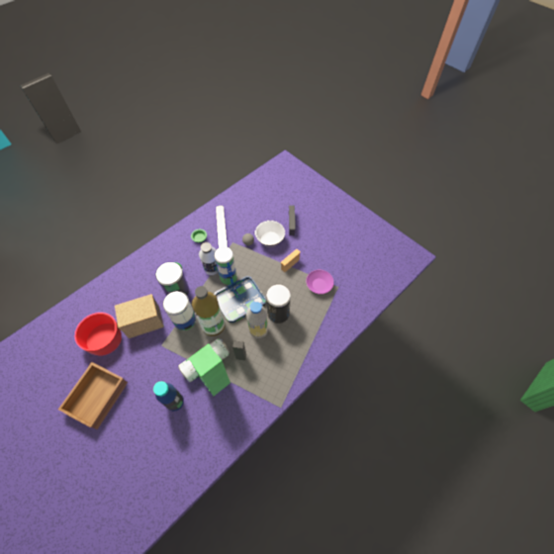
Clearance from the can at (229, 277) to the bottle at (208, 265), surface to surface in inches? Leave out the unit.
0.6
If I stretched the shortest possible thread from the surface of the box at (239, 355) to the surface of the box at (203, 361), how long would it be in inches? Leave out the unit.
1.9
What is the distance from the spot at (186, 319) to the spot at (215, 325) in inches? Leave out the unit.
3.2
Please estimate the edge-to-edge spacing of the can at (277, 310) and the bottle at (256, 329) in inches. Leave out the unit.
0.6
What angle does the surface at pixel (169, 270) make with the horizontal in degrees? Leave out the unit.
0
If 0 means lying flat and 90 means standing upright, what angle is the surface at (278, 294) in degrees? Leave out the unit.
0
